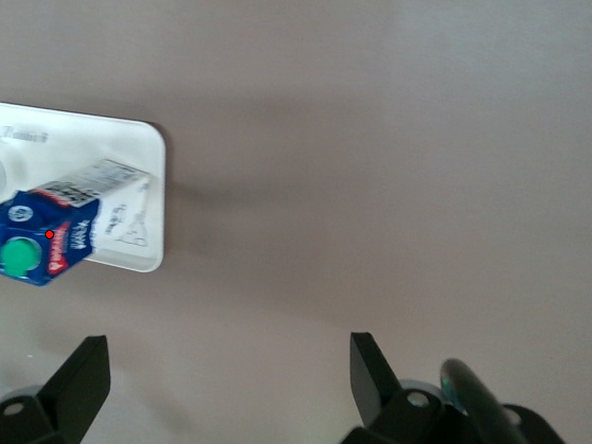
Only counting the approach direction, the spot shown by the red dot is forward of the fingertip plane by 0.234 metres.
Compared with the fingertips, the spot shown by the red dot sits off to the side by 0.188 metres to the left.
